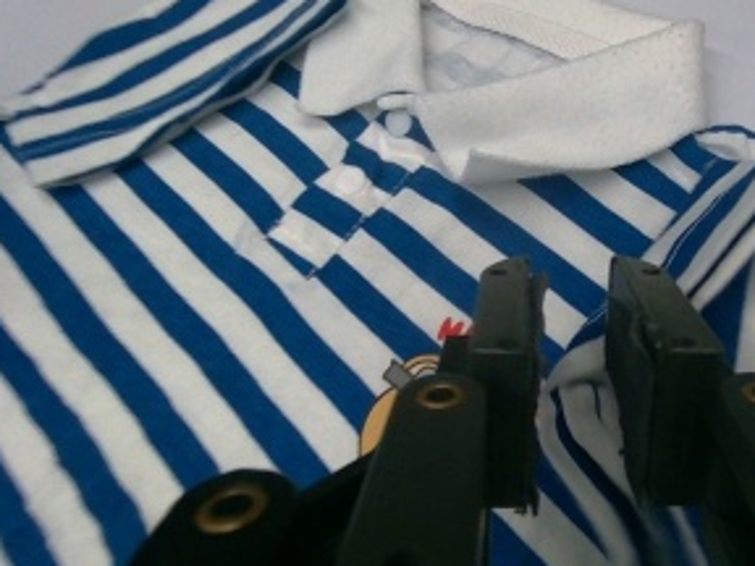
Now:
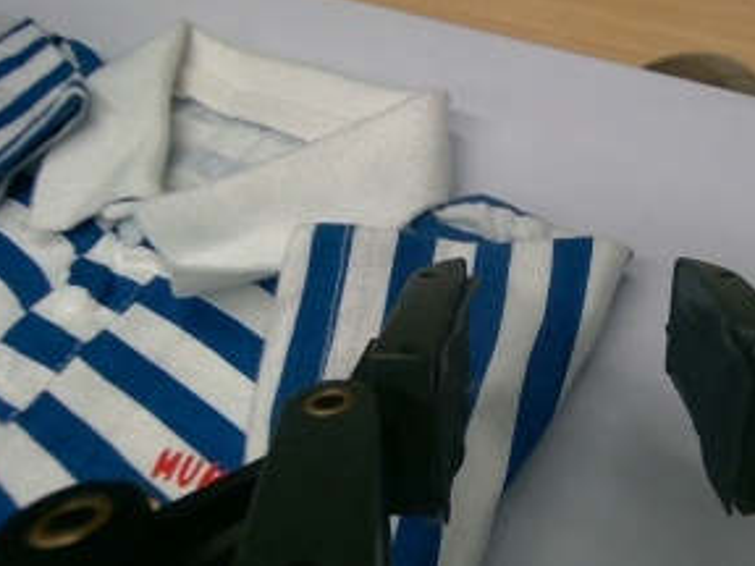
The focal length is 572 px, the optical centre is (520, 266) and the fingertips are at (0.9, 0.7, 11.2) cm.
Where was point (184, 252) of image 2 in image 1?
[457, 146]
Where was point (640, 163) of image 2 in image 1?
out of view
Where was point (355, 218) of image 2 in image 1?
[621, 133]
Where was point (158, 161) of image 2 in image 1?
[419, 60]
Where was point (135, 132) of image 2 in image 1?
[392, 31]
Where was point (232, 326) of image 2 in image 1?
[498, 218]
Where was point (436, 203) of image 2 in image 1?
[697, 127]
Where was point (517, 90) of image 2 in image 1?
out of view
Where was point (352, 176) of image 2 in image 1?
[621, 93]
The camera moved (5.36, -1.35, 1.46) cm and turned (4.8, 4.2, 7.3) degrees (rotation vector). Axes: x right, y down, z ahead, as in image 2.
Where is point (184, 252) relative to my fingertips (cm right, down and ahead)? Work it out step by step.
Same point in image 1: (457, 146)
Lens distortion: small
With the camera's turn undone = (457, 146) rotated by (-4.8, -4.2, -7.3) degrees = (404, 206)
Disparity in x = 404 - 184 = 220 px
Pixels from centre = 404 - 520 = -116 px
Depth = (focal length × move right - pixels from centre × move ahead) / disparity = (572 × 5.36 - (-116) × 1.46) / 220 = (3065.92 - (-169.36)) / 220 = 3235.28 / 220 = 14.7 cm
Right of the camera = (x - centre x) × depth / focal length = (184 - 520) × 14.7 / 572 = -8.6 cm
Down from the camera = (y - centre y) × depth / focal length = (252 - 266) × 14.7 / 572 = -0.4 cm
From the fingertips = (right, down, depth) - fingertips = (-8.6, -0.4, 14.7) - (0.9, 0.7, 11.2) = (-9.5, -1.1, 3.5) cm
Would closing now pinch that exact spot? no
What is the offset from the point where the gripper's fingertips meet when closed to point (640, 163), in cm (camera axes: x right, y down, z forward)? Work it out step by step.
Same point in image 1: out of view, so can't triangulate
Depth ≈ 15.9 cm
Right of the camera = (x - centre x) × depth / focal length = (640 - 520) × 15.9 / 572 = 3.3 cm
Down from the camera = (y - centre y) × depth / focal length = (163 - 266) × 15.9 / 572 = -2.9 cm
From the fingertips = (right, down, depth) - fingertips = (3.3, -2.9, 15.9) - (0.9, 0.7, 11.2) = (2.4, -3.6, 4.7) cm
Would closing now pinch that exact spot? no
